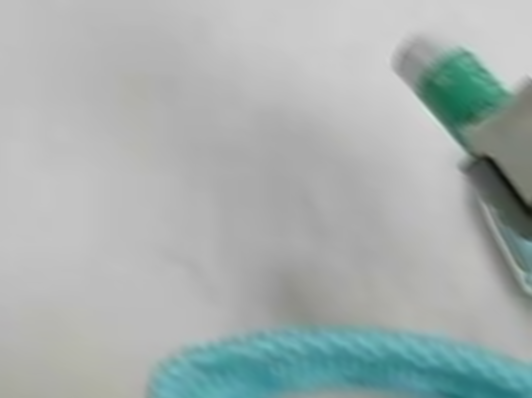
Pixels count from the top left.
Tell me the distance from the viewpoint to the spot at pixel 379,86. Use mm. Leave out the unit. 309
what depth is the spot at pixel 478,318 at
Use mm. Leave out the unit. 292
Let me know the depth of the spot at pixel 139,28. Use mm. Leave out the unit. 320
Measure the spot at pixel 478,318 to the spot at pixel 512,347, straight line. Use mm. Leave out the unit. 13
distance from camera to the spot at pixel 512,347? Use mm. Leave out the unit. 290
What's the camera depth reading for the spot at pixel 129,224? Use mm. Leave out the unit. 304
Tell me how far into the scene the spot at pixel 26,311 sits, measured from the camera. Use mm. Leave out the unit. 299
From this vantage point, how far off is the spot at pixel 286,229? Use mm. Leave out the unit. 300
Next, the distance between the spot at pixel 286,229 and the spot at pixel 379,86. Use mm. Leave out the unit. 55
